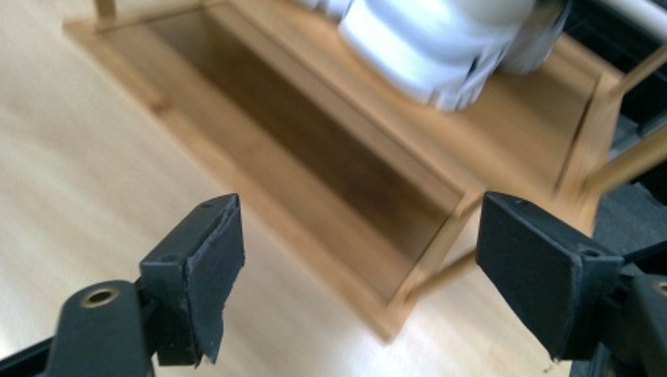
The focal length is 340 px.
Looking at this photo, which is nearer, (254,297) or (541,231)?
(541,231)

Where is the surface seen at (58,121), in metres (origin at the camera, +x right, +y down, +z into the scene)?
(-0.240, -0.058, 0.298)

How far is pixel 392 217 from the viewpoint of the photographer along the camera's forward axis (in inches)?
13.78

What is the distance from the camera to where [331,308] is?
28.6cm

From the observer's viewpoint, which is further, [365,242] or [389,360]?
[365,242]

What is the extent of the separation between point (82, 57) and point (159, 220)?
20.3cm

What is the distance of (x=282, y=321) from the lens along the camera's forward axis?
0.268 metres

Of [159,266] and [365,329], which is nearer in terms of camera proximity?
[159,266]

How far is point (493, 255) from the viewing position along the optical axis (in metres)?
0.090

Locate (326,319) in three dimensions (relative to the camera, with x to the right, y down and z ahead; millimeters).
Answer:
(-5, 108, 279)

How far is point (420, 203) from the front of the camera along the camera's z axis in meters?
0.374

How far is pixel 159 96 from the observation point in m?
0.341

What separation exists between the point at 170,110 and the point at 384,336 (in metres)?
0.290

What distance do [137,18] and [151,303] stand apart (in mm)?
436

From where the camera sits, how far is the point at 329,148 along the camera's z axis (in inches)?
14.79

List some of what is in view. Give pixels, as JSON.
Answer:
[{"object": "white sneaker sole", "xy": [441, 40]}]

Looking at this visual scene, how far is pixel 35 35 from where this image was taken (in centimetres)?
33.9

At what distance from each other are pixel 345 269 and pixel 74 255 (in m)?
0.208
